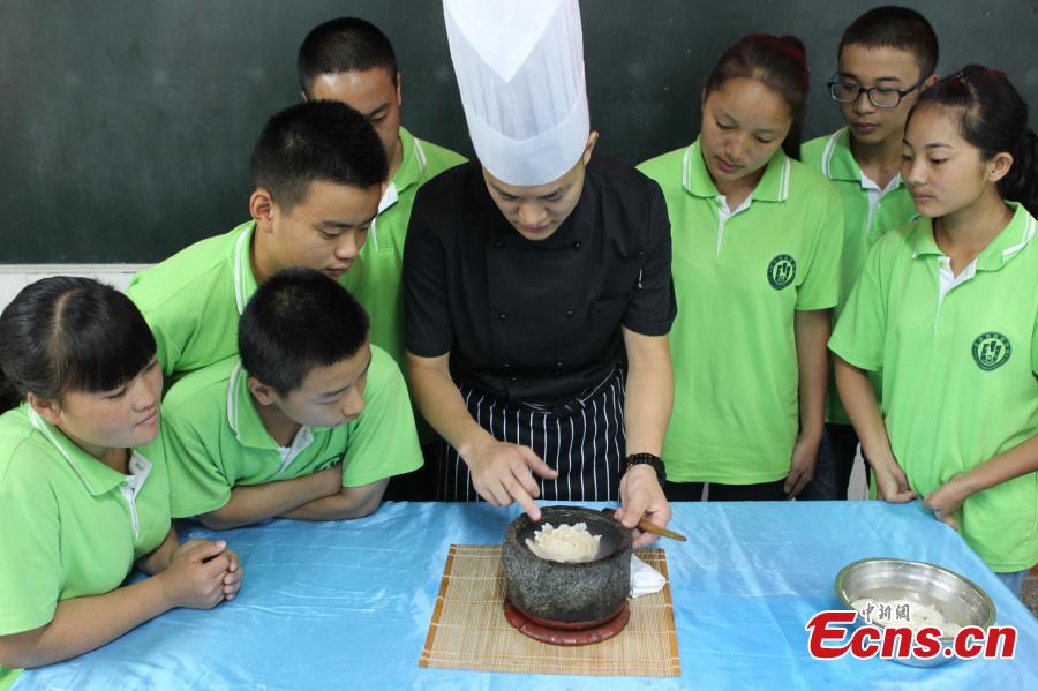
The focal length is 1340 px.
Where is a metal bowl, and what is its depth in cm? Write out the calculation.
Pixel: (918, 591)
Edges: (840, 571), (994, 617)
Span in pixels = √((994 − 840)² + (617 − 571)²) = 161 px
Actual span ≈ 23.5 cm
Distance = focal length × actual span ÷ span in pixels = 1340 × 23.5 ÷ 161 = 195.6 cm
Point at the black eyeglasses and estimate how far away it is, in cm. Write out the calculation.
Pixel: (872, 92)
Edges: (829, 91), (920, 85)
Span in pixels = √((920 − 829)² + (91 − 85)²) = 91 px
Actual span ≈ 16.8 cm
Distance = focal length × actual span ÷ span in pixels = 1340 × 16.8 ÷ 91 = 247.4 cm
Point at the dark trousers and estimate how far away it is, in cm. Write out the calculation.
Pixel: (724, 492)
Edges: (663, 492), (784, 492)
Span in pixels = 784 − 663 = 121 px
Actual span ≈ 24.0 cm
Distance = focal length × actual span ÷ span in pixels = 1340 × 24.0 ÷ 121 = 265.8 cm
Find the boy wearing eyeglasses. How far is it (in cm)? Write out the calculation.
Pixel: (869, 175)
Edges: (827, 497), (889, 6)
Span in pixels = √((889 − 827)² + (497 − 6)²) = 495 px
Actual span ≈ 93.7 cm
Distance = focal length × actual span ÷ span in pixels = 1340 × 93.7 ÷ 495 = 253.7 cm
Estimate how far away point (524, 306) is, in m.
2.234
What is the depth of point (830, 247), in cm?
249.4
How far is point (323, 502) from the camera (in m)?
2.129
